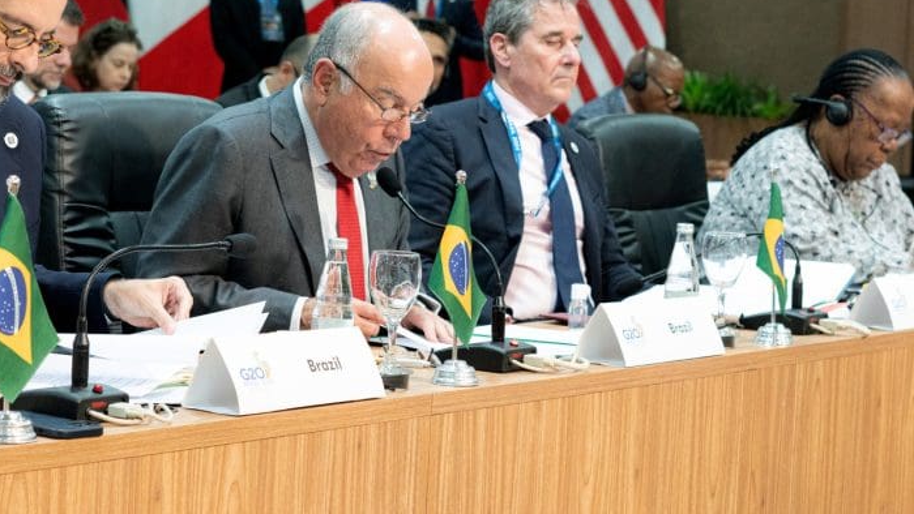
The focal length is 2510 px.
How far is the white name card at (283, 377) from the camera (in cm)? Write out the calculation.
Edge pixels: (185, 393), (381, 377)
Physical span parallel to the image plane ≈ 24.4 cm
Span in the image = √((381 − 185)² + (393 − 377)²) = 197 px
Depth = focal length × physical span / span in the image = 2510 × 24.4 / 197 = 310.9 cm
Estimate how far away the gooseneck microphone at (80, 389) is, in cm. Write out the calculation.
Edge pixels: (15, 406), (249, 238)
Physical span parallel to the image plane ≈ 32.9 cm
Span in the image = √((249 − 15)² + (406 − 238)²) = 288 px
Depth = focal length × physical span / span in the image = 2510 × 32.9 / 288 = 286.7 cm
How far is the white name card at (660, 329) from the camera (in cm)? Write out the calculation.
Edge pixels: (577, 349), (719, 330)
Physical span parallel to the image plane ≈ 23.4 cm
Span in the image = √((719 − 577)² + (349 − 330)²) = 143 px
Depth = focal length × physical span / span in the image = 2510 × 23.4 / 143 = 410.7 cm
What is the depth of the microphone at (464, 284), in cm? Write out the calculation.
Edge pixels: (389, 166), (473, 368)
Physical span parallel to the image plane ≈ 33.4 cm
Span in the image = √((473 − 389)² + (368 − 166)²) = 219 px
Depth = focal length × physical span / span in the image = 2510 × 33.4 / 219 = 382.8 cm
